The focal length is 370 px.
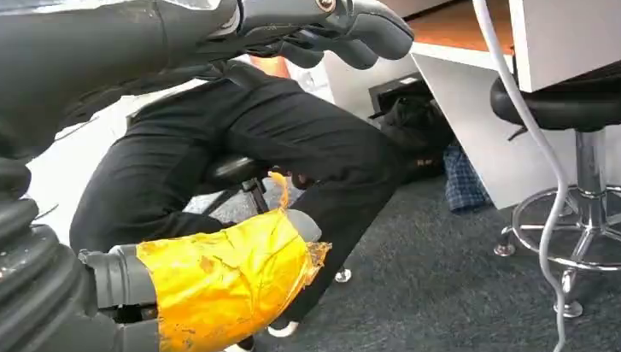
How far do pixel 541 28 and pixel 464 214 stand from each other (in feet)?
2.796

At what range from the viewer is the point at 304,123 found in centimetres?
71.1

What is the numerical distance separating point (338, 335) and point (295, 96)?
539 millimetres

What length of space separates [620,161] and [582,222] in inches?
9.06

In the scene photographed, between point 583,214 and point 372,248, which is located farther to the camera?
point 372,248

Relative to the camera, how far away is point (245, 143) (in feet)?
2.522

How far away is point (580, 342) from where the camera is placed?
2.097 ft

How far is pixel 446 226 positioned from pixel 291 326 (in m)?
0.507

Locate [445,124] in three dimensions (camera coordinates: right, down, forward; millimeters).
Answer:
(438, -169, 1197)

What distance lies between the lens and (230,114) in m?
0.765

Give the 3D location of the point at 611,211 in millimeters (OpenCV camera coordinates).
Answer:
(689, 81, 842)

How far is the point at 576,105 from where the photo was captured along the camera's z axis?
567mm

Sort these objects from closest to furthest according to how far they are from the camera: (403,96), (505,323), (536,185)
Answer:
(505,323), (536,185), (403,96)

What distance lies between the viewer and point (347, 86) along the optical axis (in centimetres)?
141.2

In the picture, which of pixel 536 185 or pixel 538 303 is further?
pixel 536 185

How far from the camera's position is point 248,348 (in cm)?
85.5

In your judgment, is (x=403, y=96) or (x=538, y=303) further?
(x=403, y=96)

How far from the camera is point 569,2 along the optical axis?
0.267m

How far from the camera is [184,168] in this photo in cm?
72.6

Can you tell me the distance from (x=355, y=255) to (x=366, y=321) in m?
0.252

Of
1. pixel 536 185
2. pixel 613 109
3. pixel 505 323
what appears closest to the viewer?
pixel 613 109

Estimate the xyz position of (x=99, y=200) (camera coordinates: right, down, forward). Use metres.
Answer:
(-0.362, 0.042, 0.618)

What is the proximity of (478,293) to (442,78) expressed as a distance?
19.98 inches
